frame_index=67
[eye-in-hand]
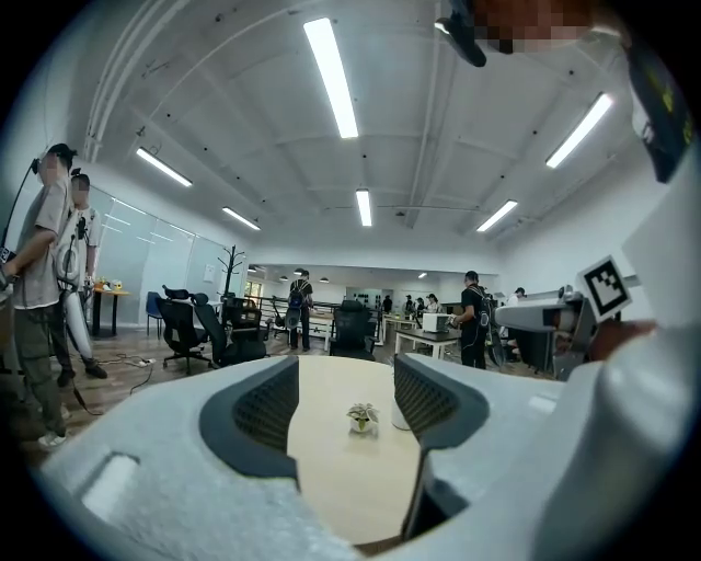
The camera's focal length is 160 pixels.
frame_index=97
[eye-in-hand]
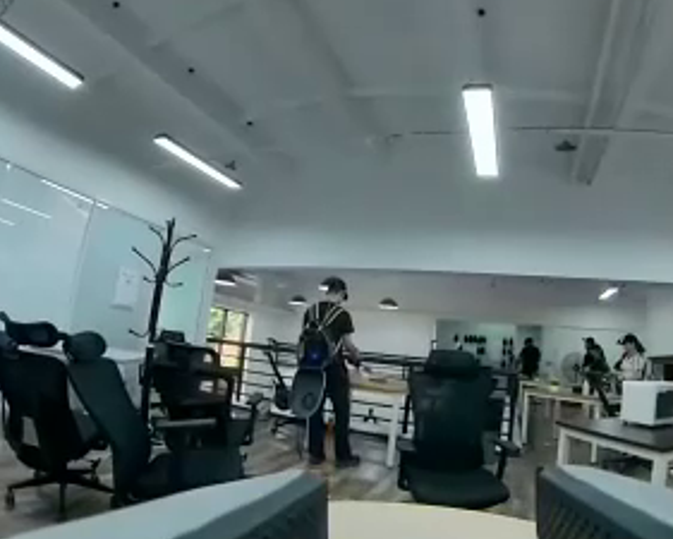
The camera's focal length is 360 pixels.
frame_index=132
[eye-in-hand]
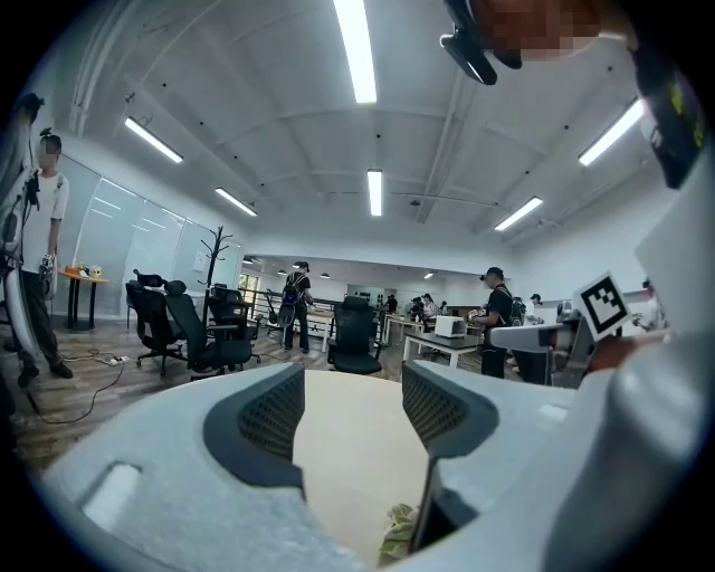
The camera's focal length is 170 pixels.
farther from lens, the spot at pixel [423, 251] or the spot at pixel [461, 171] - the spot at pixel [423, 251]
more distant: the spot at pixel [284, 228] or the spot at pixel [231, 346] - the spot at pixel [284, 228]
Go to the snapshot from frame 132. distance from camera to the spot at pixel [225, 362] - 115 centimetres
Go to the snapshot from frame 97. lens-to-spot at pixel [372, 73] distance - 340 centimetres
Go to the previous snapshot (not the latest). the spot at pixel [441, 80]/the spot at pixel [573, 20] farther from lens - the spot at pixel [441, 80]
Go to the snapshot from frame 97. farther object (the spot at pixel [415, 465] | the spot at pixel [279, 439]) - the spot at pixel [279, 439]
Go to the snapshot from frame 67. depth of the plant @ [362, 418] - 36 centimetres
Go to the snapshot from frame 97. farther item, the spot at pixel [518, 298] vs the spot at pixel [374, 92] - the spot at pixel [518, 298]
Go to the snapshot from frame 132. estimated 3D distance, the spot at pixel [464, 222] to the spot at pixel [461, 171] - 190 centimetres
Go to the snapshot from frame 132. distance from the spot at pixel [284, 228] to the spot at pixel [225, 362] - 438 centimetres
